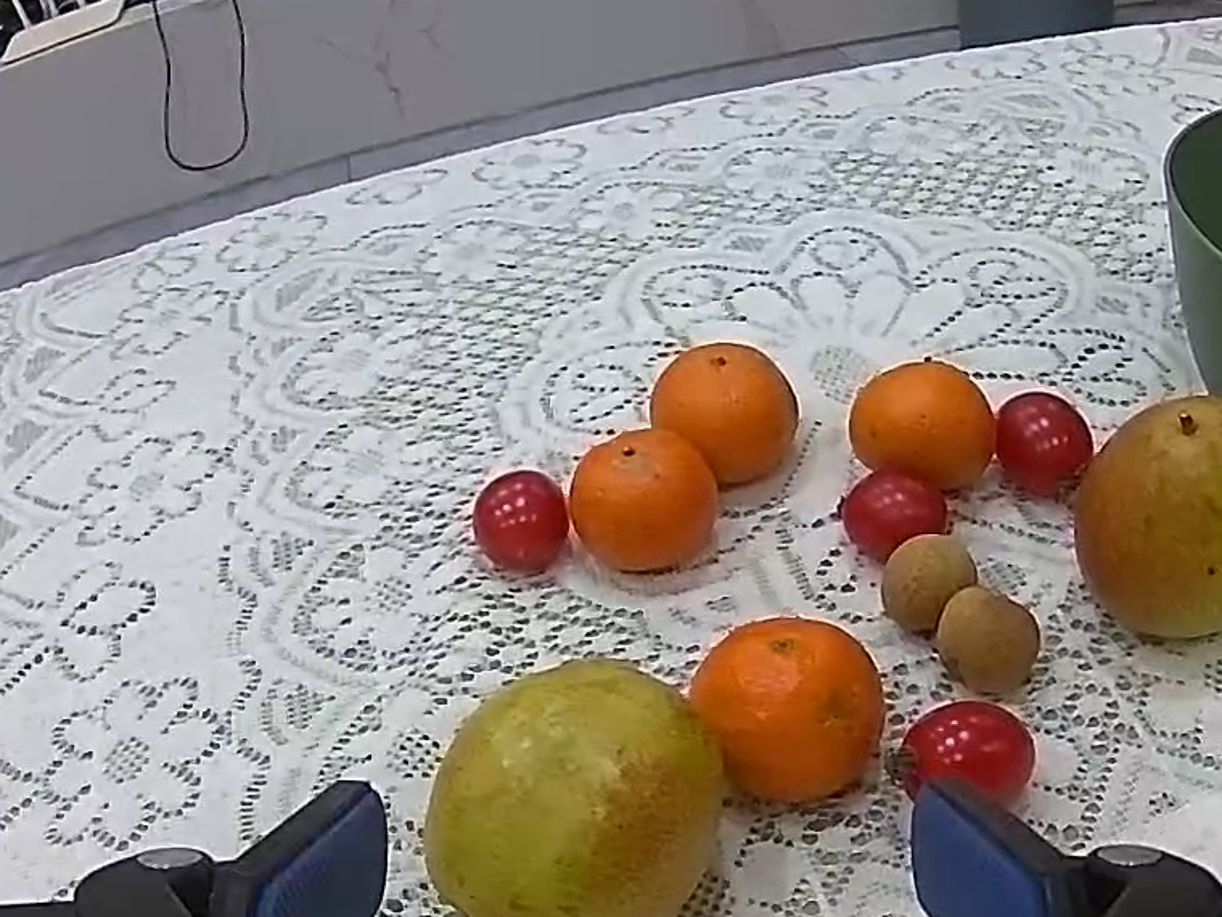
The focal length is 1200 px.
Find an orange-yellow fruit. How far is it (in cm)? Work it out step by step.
Pixel: (923, 419)
Edge pixels: (855, 400), (994, 442)
Span in pixels = √((994 - 855)² + (442 - 400)²) = 145 px
Physical span ≈ 4.4 cm
Depth = focal length × physical span / span in pixels = 1200 × 4.4 / 145 = 36.4 cm
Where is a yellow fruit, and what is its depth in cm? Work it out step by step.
Pixel: (574, 810)
Edge pixels: (476, 711), (677, 912)
Span in pixels = √((677 - 476)² + (912 - 711)²) = 284 px
Physical span ≈ 6.2 cm
Depth = focal length × physical span / span in pixels = 1200 × 6.2 / 284 = 26.2 cm
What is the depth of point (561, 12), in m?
1.707
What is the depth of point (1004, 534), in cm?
35.9
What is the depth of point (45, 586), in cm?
40.1
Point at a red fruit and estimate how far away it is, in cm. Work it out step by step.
Pixel: (886, 512)
Edge pixels: (847, 532), (937, 488)
Span in pixels = √((937 - 847)² + (532 - 488)²) = 100 px
Physical span ≈ 2.9 cm
Depth = focal length × physical span / span in pixels = 1200 × 2.9 / 100 = 34.8 cm
